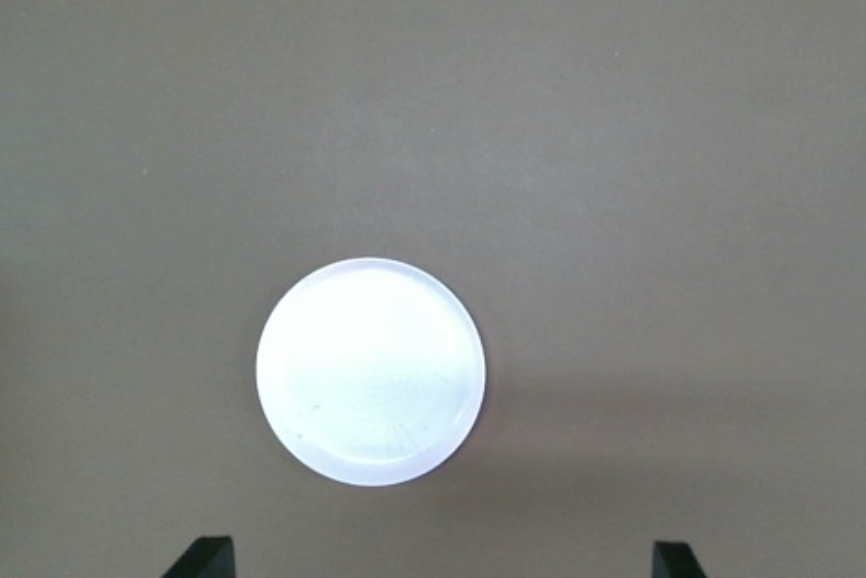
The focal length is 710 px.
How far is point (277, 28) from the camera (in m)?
0.574
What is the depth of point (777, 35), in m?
0.562
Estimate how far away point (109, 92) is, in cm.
58.1
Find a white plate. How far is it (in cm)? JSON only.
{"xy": [371, 371], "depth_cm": 58.0}
